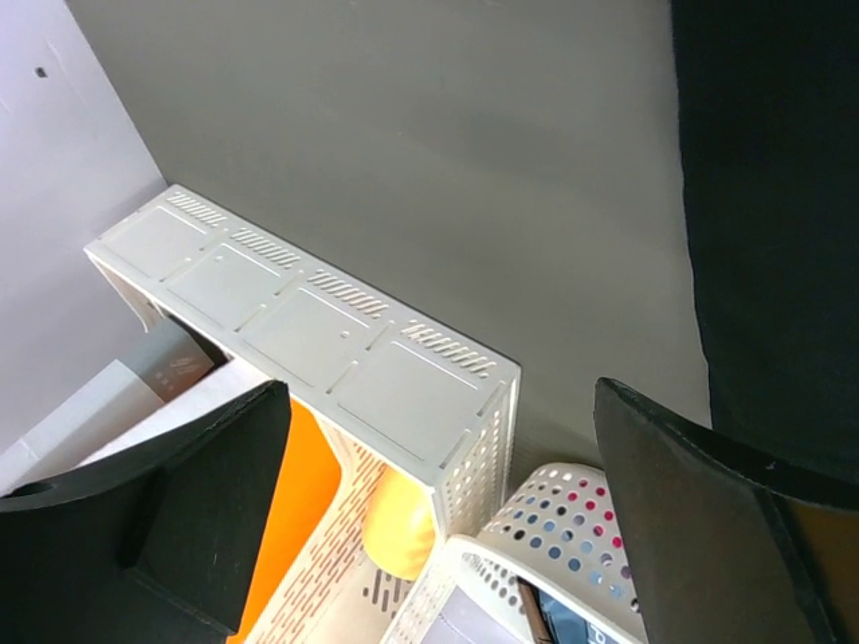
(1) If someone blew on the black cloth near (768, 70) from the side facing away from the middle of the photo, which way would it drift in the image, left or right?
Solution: left
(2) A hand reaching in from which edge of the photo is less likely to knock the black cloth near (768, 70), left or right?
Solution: left
